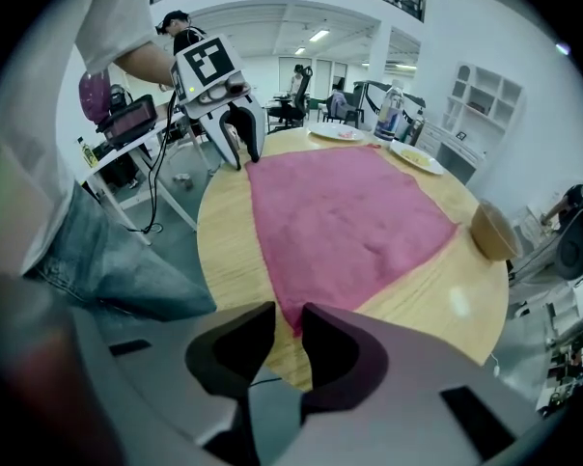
Who's farther from the camera here, the surface at <411, 320> or the surface at <156, 234>? Tell me briefly.
Answer: The surface at <156, 234>.
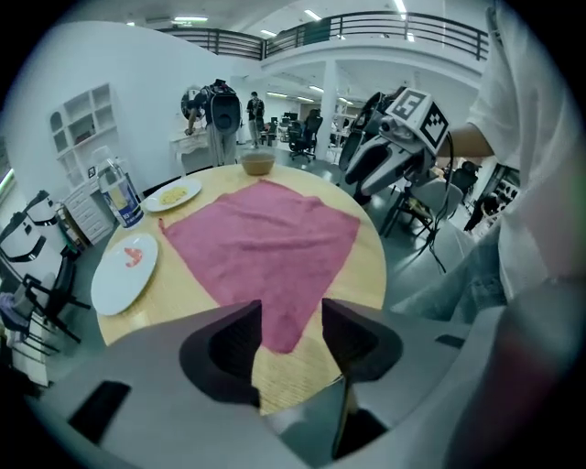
Who's farther from the camera here, the surface at <366, 283> or the surface at <315, 143>? Tell me briefly.
Answer: The surface at <315, 143>.
